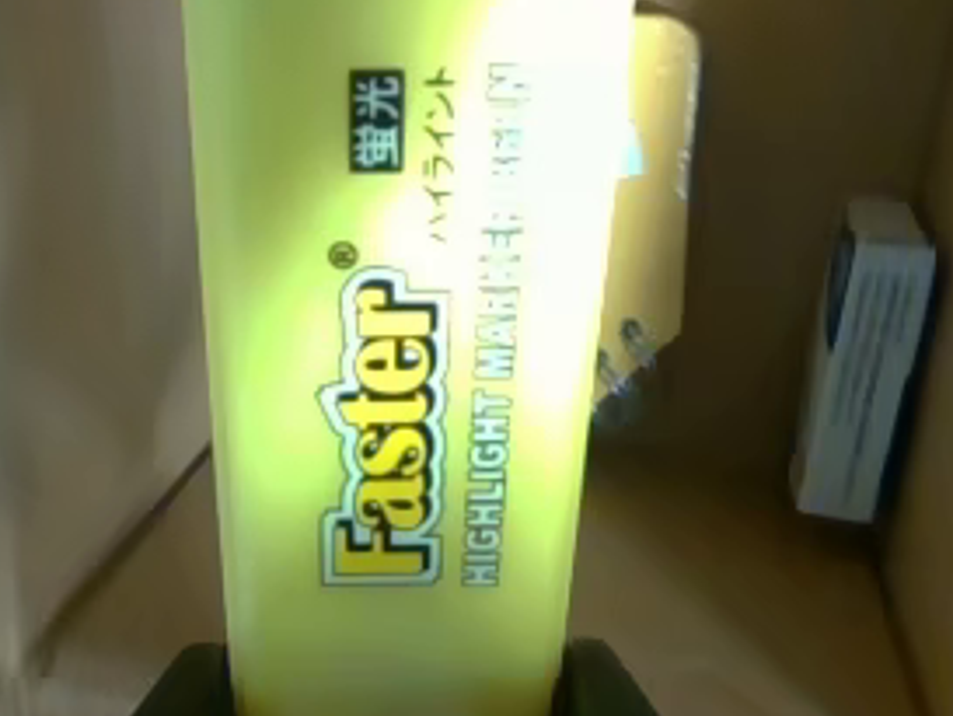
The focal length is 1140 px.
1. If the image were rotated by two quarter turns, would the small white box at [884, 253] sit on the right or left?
left
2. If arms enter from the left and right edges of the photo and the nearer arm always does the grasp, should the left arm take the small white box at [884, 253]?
no
